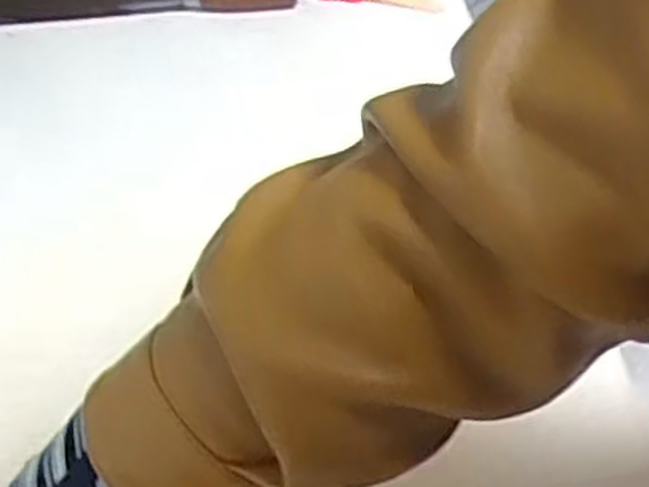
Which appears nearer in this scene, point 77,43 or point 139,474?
point 139,474

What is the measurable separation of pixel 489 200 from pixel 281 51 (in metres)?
0.74

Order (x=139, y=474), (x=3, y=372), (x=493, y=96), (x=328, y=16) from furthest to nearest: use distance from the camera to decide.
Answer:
(x=328, y=16), (x=3, y=372), (x=139, y=474), (x=493, y=96)

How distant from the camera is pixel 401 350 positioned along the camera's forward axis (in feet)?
0.80

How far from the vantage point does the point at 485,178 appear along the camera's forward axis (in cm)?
22.4

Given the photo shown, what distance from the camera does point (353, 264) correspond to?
9.49 inches

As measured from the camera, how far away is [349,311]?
0.793 ft

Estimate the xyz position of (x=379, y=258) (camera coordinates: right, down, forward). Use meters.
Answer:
(0.015, 0.004, 0.239)

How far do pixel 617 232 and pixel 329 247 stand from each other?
0.08 m

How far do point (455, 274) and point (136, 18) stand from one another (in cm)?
67.5

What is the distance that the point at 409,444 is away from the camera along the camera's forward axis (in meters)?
0.27

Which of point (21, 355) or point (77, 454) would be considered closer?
point (77, 454)

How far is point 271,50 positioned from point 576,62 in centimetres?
73.6

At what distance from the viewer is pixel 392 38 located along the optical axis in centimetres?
90.9

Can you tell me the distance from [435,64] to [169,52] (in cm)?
28.3

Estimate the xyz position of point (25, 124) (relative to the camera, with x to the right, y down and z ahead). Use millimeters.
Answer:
(-345, -138, 1043)

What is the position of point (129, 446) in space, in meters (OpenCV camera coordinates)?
(-0.061, 0.063, 0.281)

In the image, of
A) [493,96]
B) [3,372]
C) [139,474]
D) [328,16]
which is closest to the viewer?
[493,96]

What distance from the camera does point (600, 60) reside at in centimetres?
21.5

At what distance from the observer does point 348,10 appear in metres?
0.84

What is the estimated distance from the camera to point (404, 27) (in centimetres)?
88.4

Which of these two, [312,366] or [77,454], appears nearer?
[312,366]

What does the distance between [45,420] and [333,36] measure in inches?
20.23
